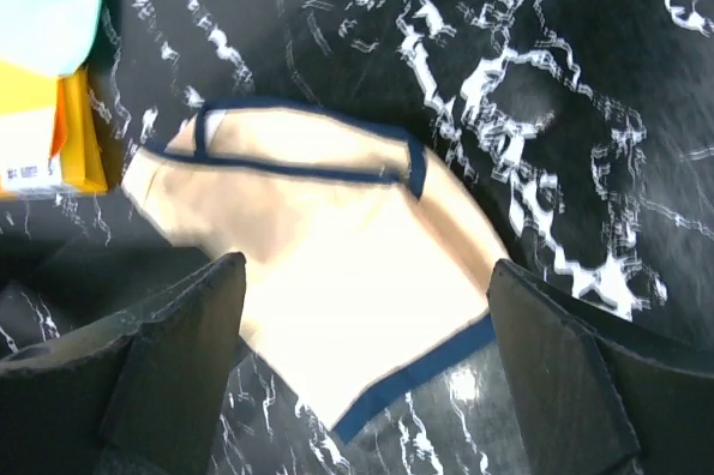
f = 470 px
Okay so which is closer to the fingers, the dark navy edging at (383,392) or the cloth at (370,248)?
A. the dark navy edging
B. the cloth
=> B
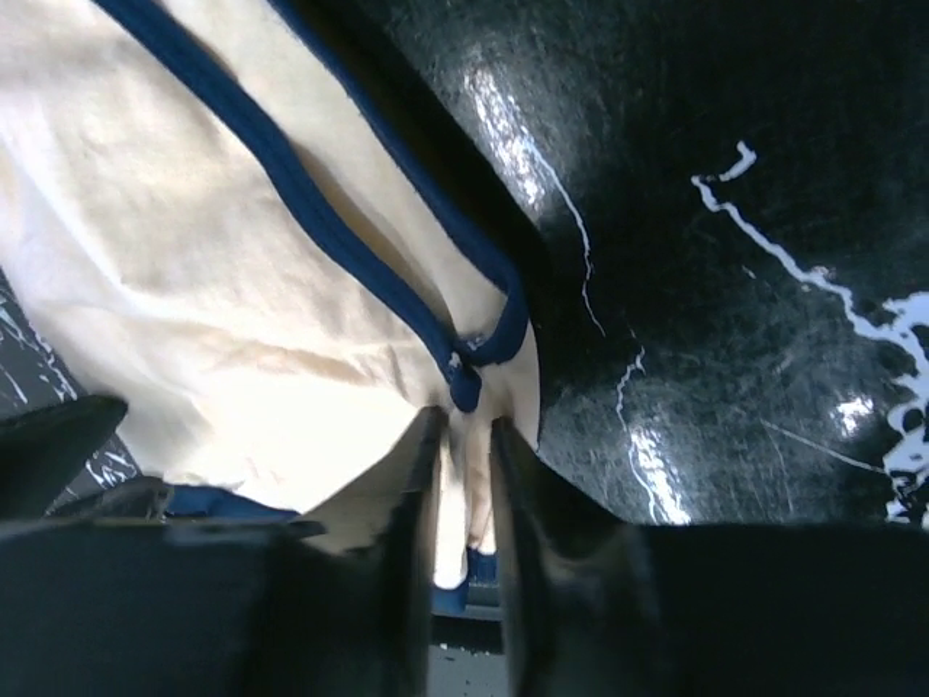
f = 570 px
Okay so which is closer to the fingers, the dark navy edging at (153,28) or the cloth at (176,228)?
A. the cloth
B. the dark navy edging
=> A
